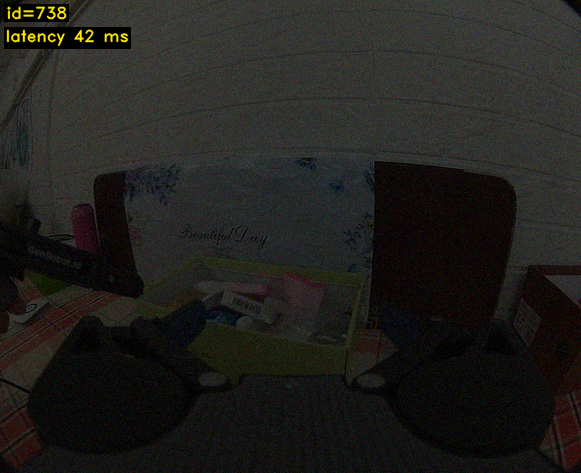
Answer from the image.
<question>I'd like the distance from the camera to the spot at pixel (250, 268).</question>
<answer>41.7 cm.</answer>
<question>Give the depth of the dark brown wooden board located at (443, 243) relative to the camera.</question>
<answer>32.8 cm.</answer>
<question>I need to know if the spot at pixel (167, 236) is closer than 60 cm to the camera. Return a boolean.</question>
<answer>True</answer>
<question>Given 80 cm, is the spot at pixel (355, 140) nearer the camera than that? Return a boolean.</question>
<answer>True</answer>
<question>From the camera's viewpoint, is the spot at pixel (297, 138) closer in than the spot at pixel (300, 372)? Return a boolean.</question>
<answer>False</answer>
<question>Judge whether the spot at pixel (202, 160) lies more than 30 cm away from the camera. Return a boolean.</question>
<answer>True</answer>
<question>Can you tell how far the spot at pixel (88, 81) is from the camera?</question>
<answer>50.1 cm.</answer>
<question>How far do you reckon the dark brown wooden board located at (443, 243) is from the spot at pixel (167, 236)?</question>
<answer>46.7 cm.</answer>
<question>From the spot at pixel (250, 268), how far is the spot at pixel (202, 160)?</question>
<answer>19.6 cm.</answer>
